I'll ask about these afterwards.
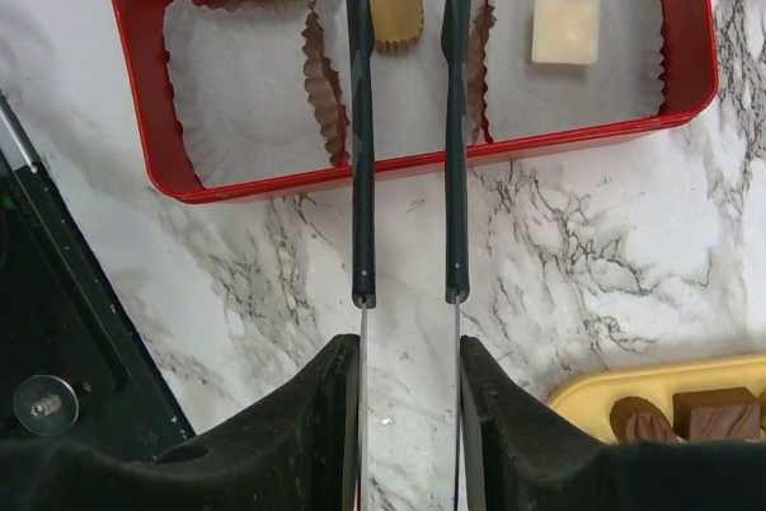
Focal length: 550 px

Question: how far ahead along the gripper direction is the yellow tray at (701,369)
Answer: 51 mm

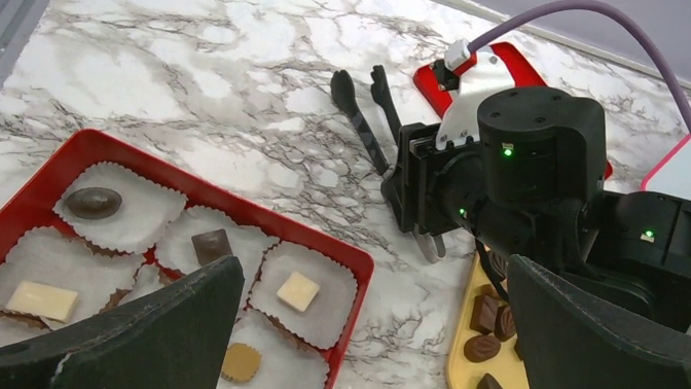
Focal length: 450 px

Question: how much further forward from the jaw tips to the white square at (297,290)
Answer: 107 mm

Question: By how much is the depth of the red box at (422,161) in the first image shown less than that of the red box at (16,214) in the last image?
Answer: 111 mm

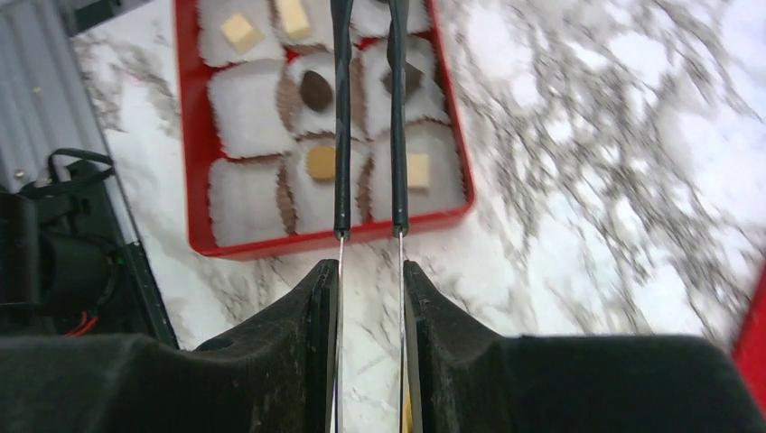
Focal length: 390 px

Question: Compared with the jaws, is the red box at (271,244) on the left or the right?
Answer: left

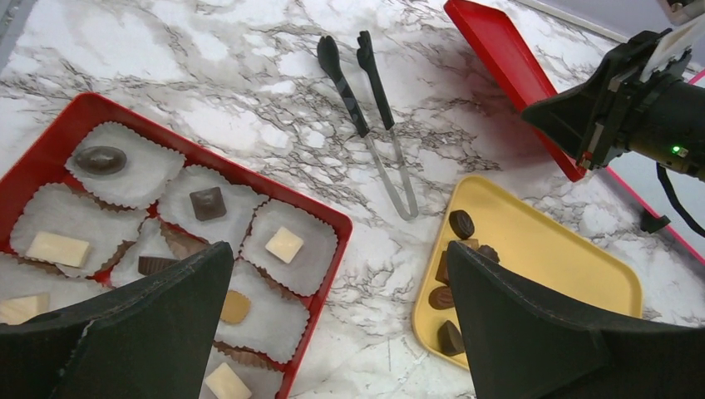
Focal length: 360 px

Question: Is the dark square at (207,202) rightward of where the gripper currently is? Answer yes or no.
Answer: no

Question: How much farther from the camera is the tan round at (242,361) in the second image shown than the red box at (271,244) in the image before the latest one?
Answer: 71 mm

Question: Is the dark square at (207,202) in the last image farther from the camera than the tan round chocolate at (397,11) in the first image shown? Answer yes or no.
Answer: yes

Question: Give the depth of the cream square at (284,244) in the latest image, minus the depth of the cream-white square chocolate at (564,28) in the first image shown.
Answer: 117 mm

